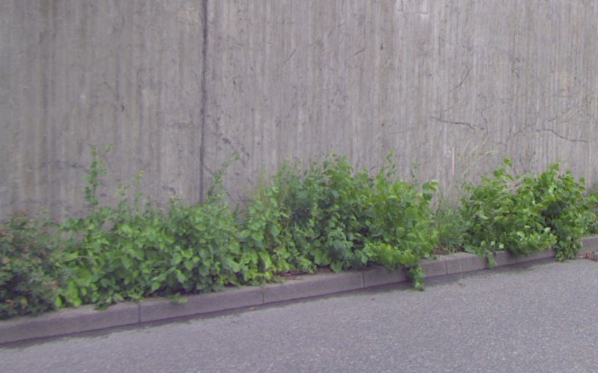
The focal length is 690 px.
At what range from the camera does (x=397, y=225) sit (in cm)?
642

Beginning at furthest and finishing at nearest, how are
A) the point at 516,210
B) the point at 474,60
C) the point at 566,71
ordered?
1. the point at 566,71
2. the point at 474,60
3. the point at 516,210

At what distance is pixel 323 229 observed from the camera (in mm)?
6116

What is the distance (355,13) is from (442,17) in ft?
4.50

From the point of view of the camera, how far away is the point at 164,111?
6.34 meters

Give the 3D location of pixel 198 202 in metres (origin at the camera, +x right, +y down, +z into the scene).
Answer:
(-0.94, 0.13, 6.48)

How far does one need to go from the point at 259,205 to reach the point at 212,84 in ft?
4.93

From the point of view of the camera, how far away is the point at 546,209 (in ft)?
24.9

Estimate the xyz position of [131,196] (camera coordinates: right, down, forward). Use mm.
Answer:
(-1382, 75, 5688)

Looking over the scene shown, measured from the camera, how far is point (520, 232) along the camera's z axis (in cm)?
741

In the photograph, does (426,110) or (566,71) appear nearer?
(426,110)

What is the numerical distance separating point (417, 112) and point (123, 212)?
3.77 metres

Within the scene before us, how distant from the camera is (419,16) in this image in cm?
805

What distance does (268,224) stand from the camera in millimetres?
5773

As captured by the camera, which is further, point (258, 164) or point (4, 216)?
point (258, 164)

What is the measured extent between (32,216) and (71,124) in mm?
813

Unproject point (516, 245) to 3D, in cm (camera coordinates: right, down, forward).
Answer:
(217, 55, 695)

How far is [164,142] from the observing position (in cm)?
639

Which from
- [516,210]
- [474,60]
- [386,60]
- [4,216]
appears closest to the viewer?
[4,216]

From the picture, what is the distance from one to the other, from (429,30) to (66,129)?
4423 millimetres

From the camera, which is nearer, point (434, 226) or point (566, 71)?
point (434, 226)

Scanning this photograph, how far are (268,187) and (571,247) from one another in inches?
152

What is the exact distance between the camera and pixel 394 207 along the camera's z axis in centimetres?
657
